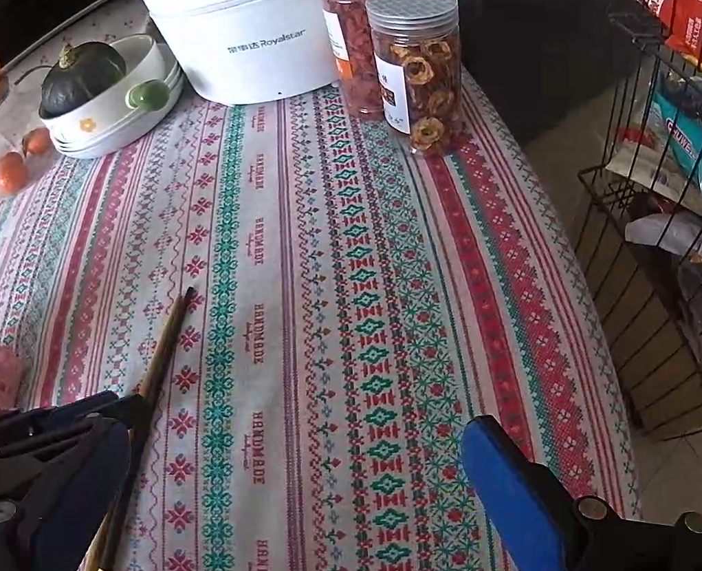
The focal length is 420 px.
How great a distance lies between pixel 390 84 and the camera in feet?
0.853

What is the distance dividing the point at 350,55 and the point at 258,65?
0.279 ft

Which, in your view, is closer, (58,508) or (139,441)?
(58,508)

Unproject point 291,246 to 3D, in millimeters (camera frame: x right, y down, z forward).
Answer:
(-40, -26, 282)

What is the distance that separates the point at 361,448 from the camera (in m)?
0.206

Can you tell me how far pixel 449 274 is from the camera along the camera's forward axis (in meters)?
0.252

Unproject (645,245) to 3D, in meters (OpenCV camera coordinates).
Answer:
(0.282, -0.041, 0.332)

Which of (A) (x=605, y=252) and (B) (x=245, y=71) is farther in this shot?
(A) (x=605, y=252)

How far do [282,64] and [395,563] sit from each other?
362 millimetres

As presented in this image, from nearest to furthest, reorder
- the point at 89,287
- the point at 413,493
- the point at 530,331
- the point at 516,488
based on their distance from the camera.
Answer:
the point at 516,488
the point at 413,493
the point at 530,331
the point at 89,287

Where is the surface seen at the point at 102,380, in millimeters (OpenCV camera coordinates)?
(-168, 65, 248)

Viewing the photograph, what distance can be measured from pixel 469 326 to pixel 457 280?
31 mm

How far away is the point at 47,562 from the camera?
0.052 meters

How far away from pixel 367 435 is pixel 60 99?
41.3 centimetres

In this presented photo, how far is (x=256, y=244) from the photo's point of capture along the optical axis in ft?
0.945

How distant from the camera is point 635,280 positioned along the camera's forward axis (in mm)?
357

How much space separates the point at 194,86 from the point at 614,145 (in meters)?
0.421

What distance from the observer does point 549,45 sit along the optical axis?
1.830 feet

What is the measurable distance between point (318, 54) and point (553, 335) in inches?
11.07

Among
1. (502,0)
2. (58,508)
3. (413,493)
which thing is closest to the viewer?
(58,508)

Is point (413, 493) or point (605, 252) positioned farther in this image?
point (605, 252)

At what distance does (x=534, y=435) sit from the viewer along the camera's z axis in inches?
7.47

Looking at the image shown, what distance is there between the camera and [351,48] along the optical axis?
0.917ft
